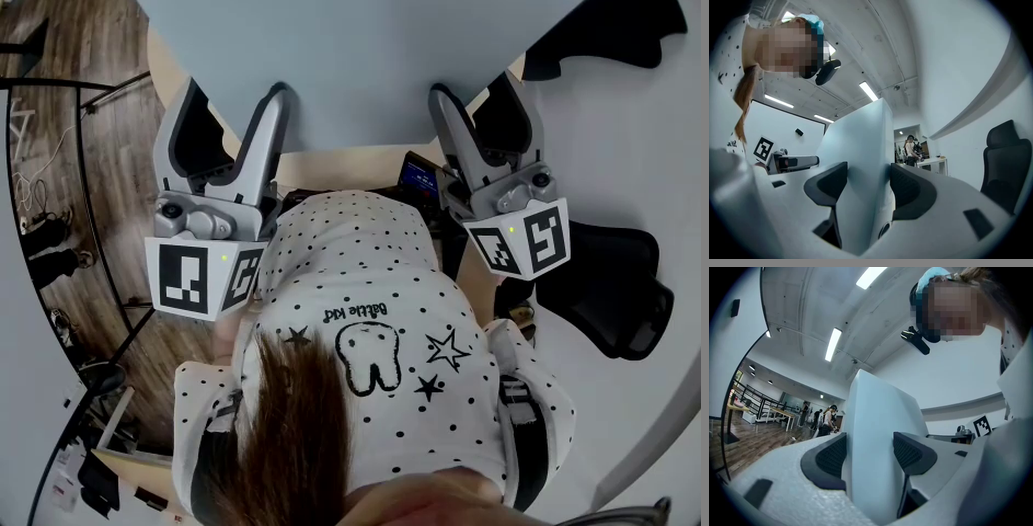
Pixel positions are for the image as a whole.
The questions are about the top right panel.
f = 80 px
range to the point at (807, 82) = 1.93 m.
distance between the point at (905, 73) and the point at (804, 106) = 4.89 m.
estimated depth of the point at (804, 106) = 3.43 m.
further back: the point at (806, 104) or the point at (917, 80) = The point at (806, 104).
